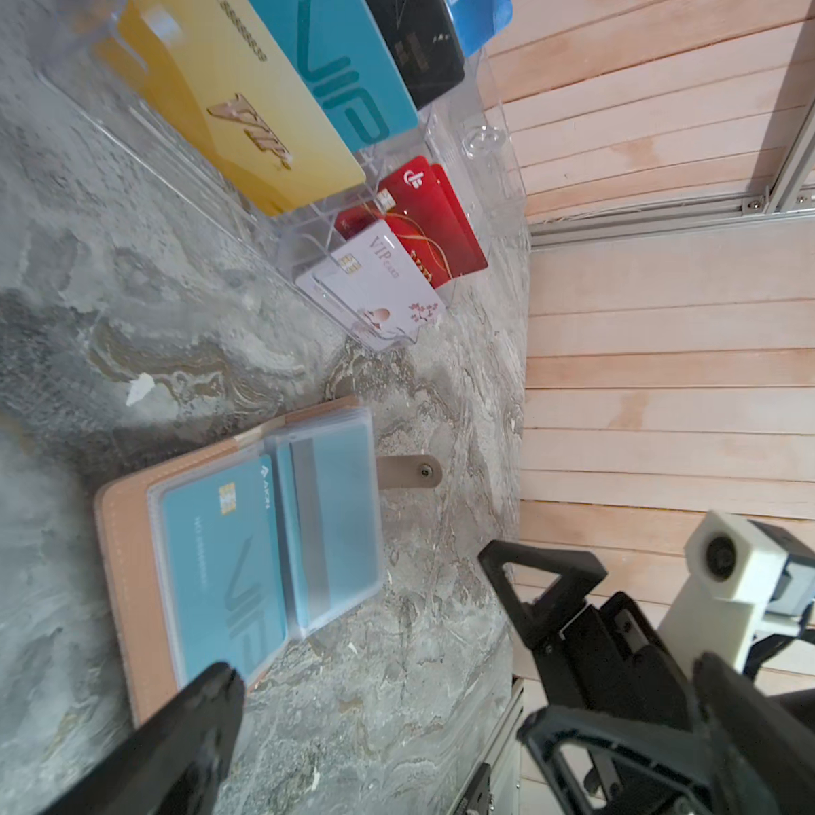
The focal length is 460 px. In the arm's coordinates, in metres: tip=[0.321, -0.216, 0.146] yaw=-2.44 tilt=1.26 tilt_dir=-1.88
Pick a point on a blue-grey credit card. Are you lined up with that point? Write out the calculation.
Blue-grey credit card: at (219, 513)
Going straight down, the gripper lands at: (48, 611)
Gap right in the image ~ 0.046 m
Gap up in the image ~ 0.023 m
Image right, in the arm's axes = (cos(yaw), sin(yaw)) = (cos(-2.44), sin(-2.44)) = (-0.764, -0.645)
Image up, in the arm's axes = (-sin(yaw), cos(yaw)) = (0.645, -0.764)
Move = gap right * image right + gap up * image up = 0.046 * (-0.764, -0.645) + 0.023 * (0.645, -0.764) = (-0.020, -0.047) m
Goal = tip + move = (0.321, -0.216) + (-0.020, -0.047) = (0.301, -0.263) m
Length of the move = sqrt((-0.020)**2 + (-0.047)**2) = 0.051 m
Lined up (within 0.02 m)? 0.051 >= 0.02, so no
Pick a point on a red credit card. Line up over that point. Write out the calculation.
Red credit card: at (418, 193)
Going straight down, the gripper lands at: (48, 611)
Gap right in the image ~ 0.112 m
Gap up in the image ~ 0.168 m
Image right, in the arm's axes = (cos(yaw), sin(yaw)) = (cos(-2.44), sin(-2.44)) = (-0.764, -0.645)
Image up, in the arm's axes = (-sin(yaw), cos(yaw)) = (0.645, -0.764)
Move = gap right * image right + gap up * image up = 0.112 * (-0.764, -0.645) + 0.168 * (0.645, -0.764) = (0.023, -0.201) m
Goal = tip + move = (0.321, -0.216) + (0.023, -0.201) = (0.344, -0.417) m
Length of the move = sqrt(0.023**2 + (-0.201)**2) = 0.202 m
Lined up before the move (within 0.02 m)? 0.202 >= 0.02, so no
